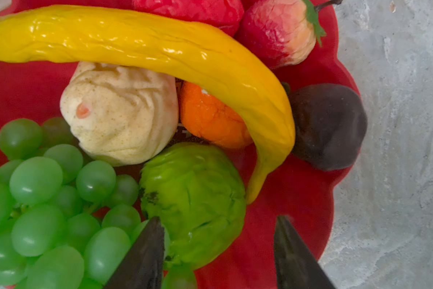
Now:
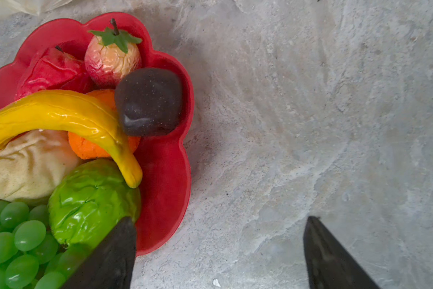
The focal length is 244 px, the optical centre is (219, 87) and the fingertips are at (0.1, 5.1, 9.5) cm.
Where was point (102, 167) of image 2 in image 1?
[228, 167]
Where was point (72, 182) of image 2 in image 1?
[203, 178]
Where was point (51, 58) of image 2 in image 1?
out of view
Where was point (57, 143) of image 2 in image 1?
[175, 99]
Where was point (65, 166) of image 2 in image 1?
[170, 134]
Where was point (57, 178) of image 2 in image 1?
[159, 148]
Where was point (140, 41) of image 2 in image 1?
[323, 35]
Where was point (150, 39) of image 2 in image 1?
[337, 42]
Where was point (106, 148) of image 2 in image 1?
[266, 158]
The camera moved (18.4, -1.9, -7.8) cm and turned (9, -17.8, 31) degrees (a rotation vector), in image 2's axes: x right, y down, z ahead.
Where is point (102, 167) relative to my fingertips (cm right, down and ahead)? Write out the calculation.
Match in image 1: (228, 167)
Lens distortion: small
With the camera's turn undone = (228, 167) rotated by (-9, 17.8, -31) degrees = (366, 179)
Parallax in x = 366 - 102 = 264 px
Pixels from centre = 366 - 219 = 147 px
Depth = (focal length * move right - pixels from centre * move ahead) / parallax = (244 * 18.4 - 147 * (-7.8)) / 264 = (4489.6 - (-1146.6)) / 264 = 5636.2 / 264 = 21.3 cm
Right of the camera ≈ -10.2 cm
Down from the camera ≈ 6.6 cm
Offset = (right, down, depth) - fingertips = (-10.2, 6.6, 21.3) - (0.1, 5.1, 9.5) = (-10.3, 1.5, 11.8) cm
Between the fingers? no
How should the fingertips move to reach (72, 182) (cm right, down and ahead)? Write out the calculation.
Match in image 1: (203, 178)
Lens distortion: small
With the camera's turn undone = (203, 178) rotated by (-9, 17.8, -31) degrees = (347, 203)
Parallax in x = 347 - 72 = 275 px
Pixels from centre = 347 - 219 = 128 px
Depth = (focal length * move right - pixels from centre * move ahead) / parallax = (244 * 18.4 - 128 * (-7.8)) / 275 = (4489.6 - (-998.4)) / 275 = 5488 / 275 = 20.0 cm
Right of the camera ≈ -12.0 cm
Down from the camera ≈ 7.3 cm
Offset = (right, down, depth) - fingertips = (-12.0, 7.3, 20.0) - (0.1, 5.1, 9.5) = (-12.1, 2.2, 10.5) cm
Between the fingers? no
